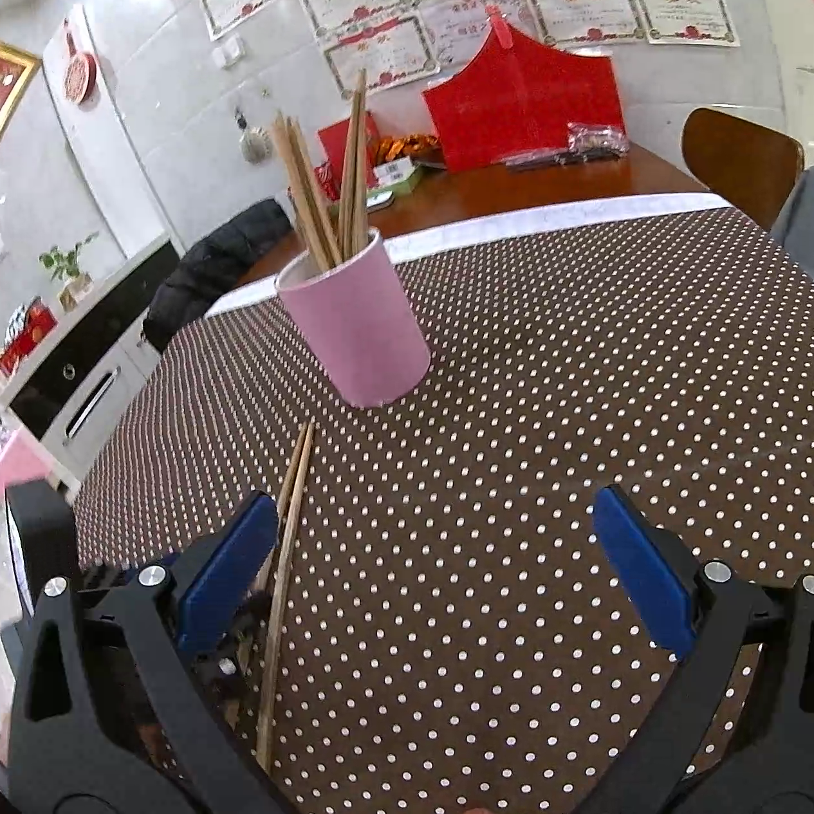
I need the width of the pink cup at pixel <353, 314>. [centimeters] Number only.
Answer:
7.6
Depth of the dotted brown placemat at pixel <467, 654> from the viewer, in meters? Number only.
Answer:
0.147
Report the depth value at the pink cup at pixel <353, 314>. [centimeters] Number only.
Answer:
24.6
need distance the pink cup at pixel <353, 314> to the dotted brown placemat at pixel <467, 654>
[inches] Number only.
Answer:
8.0
